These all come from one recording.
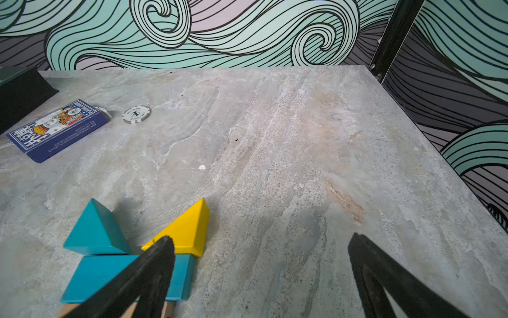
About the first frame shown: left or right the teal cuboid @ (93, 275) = Left.
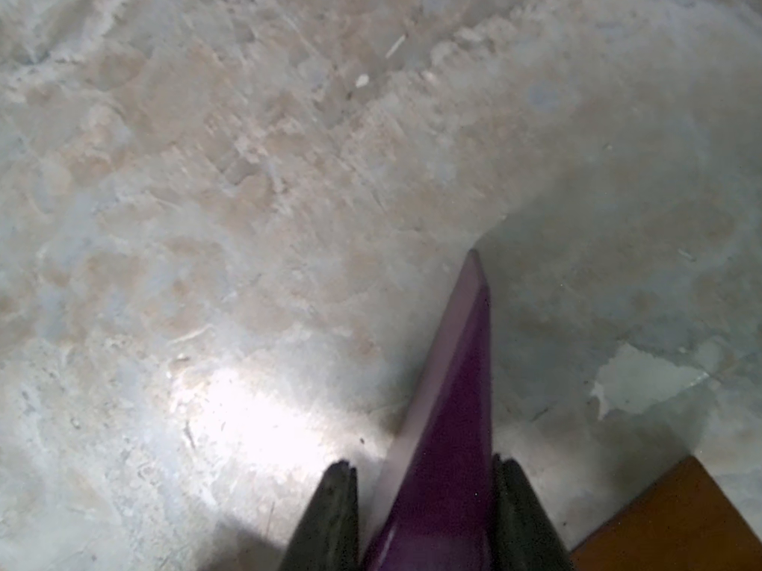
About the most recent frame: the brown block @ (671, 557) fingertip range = 4.6 cm.
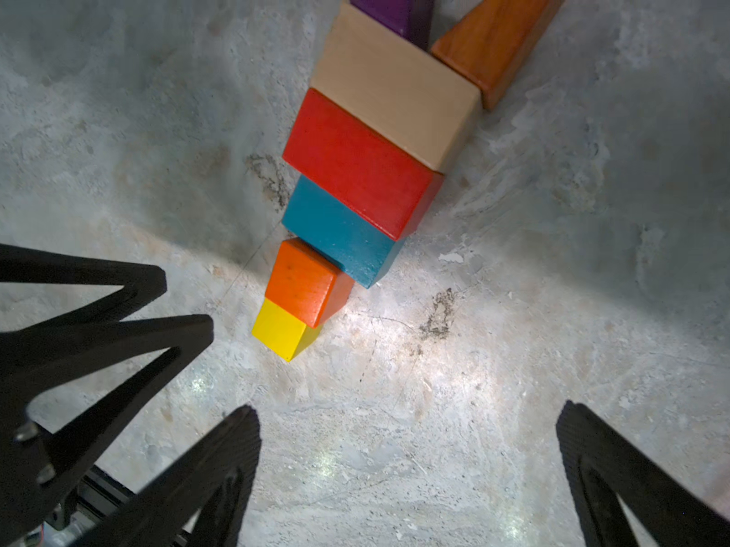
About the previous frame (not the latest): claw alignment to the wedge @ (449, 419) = Right by 0.5 cm, then up by 2.6 cm.
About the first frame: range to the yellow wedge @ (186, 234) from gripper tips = 7.9 cm.
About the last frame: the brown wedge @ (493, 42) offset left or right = Right by 2.9 cm.
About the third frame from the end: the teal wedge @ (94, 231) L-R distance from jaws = Left by 13.3 cm.
